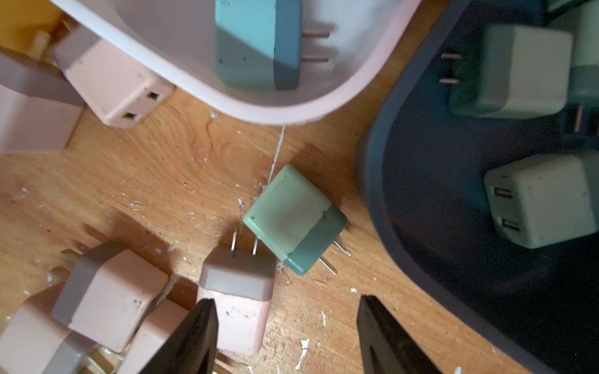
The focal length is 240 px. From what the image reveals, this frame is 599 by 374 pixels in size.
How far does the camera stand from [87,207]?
0.508 feet

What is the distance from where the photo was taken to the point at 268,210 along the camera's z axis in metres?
0.135

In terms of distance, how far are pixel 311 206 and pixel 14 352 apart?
0.614 ft

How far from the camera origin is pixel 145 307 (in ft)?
0.459

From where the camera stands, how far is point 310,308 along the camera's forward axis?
168 mm

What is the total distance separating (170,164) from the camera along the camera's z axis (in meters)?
0.154

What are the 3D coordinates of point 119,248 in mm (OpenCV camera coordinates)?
(-114, 36, 151)

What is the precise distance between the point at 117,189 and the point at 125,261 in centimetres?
4.4

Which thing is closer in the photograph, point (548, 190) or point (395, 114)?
point (395, 114)

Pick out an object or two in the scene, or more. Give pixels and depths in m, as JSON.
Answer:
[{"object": "dark blue bin", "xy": [417, 222], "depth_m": 0.161}]

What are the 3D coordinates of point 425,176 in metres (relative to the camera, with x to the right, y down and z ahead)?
(0.079, -0.007, 0.159)

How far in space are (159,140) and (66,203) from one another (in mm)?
74

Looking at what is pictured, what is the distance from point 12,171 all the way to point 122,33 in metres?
0.145

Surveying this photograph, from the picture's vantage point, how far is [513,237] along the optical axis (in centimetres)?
14.9

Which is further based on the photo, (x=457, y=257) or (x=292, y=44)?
(x=457, y=257)

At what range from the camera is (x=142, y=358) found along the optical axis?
0.462 feet

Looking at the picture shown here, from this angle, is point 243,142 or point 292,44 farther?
point 243,142

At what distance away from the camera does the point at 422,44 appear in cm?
8.9
